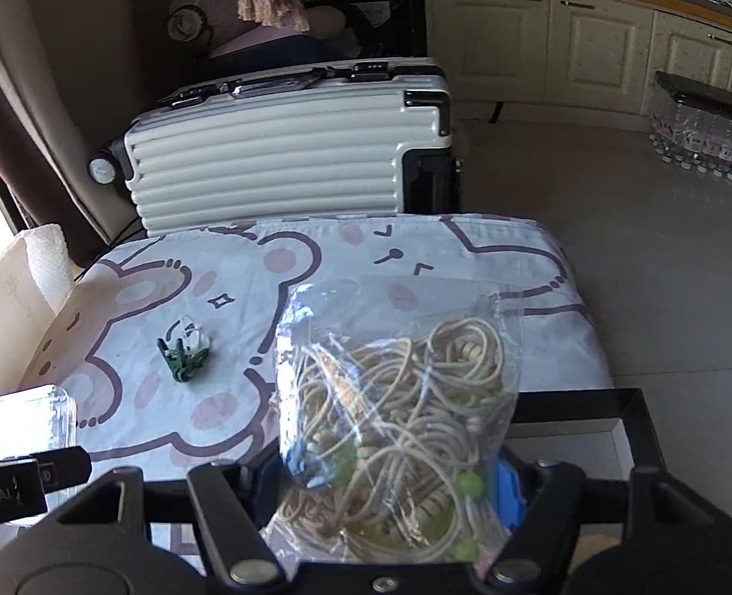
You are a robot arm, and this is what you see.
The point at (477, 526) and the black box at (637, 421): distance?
about 26.1 cm
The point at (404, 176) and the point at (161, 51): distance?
about 57.3 cm
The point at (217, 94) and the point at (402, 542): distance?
about 65.3 cm
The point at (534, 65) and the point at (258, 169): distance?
about 96.2 cm
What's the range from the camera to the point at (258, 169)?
about 58.4 cm
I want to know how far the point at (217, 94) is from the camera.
about 59.2 cm
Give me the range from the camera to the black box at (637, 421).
about 29.3 cm
